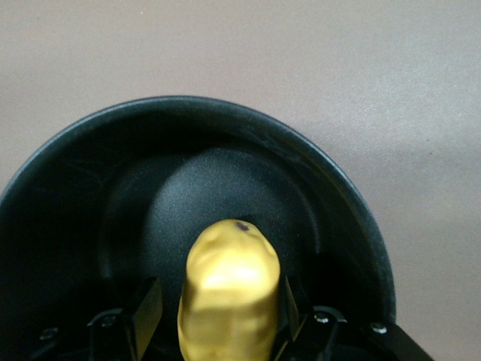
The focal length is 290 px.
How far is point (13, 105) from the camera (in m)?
0.208
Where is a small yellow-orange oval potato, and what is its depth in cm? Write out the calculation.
Pixel: (228, 290)
Opposite edges: (183, 289), (278, 292)
Span in pixels = sqrt((278 - 183)^2 + (292 - 289)^2) = 95 px
Real span: about 4.9 cm
Depth = focal length * real span / span in pixels = 290 * 4.9 / 95 = 15.0 cm
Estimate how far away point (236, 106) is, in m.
0.108
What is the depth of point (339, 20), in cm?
19.2
